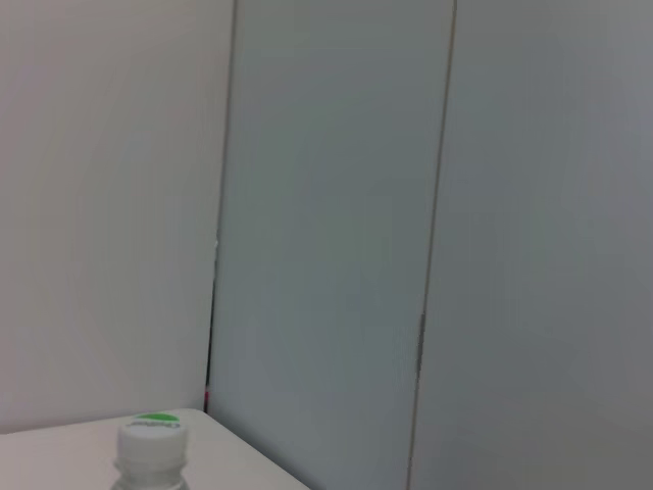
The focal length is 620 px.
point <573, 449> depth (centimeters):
39.9
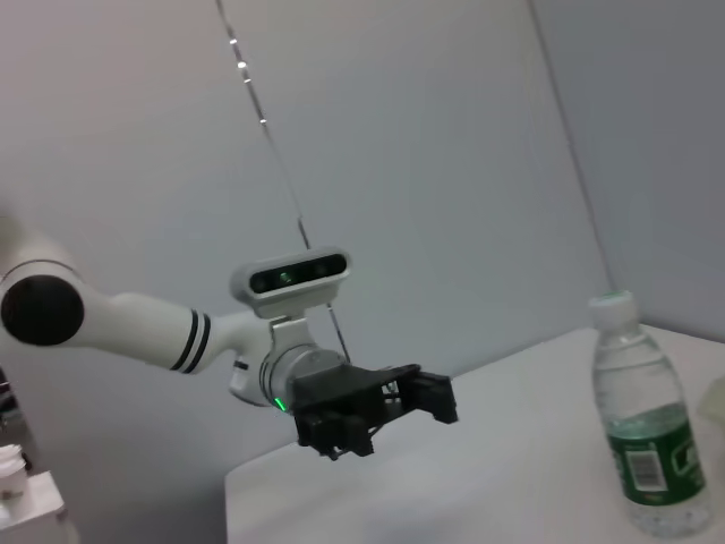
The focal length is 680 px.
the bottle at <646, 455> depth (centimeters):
48.4
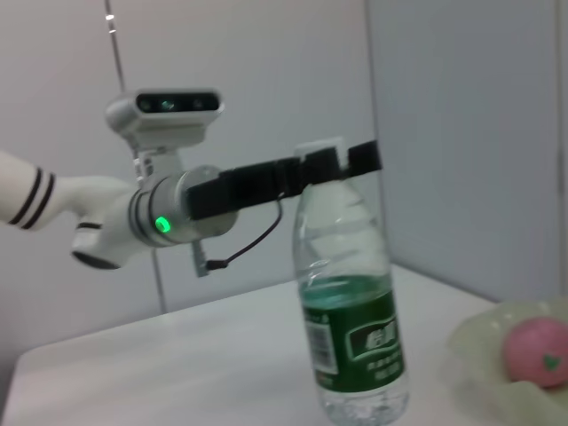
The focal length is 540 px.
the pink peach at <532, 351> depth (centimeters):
48.7
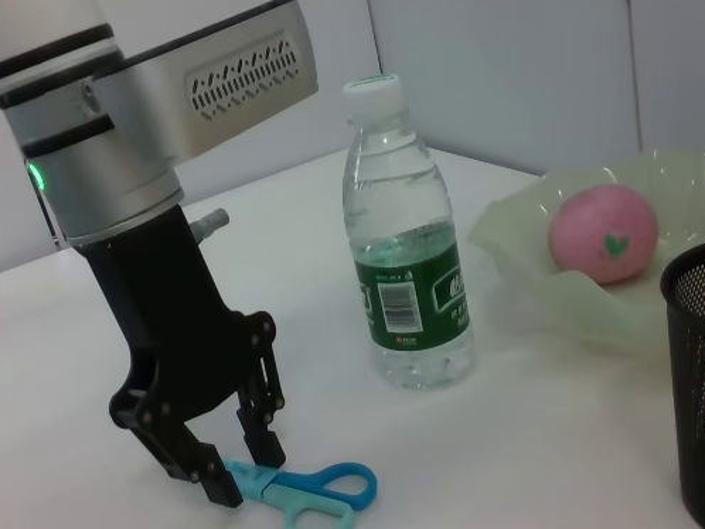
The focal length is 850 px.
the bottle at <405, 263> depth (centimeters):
46.4
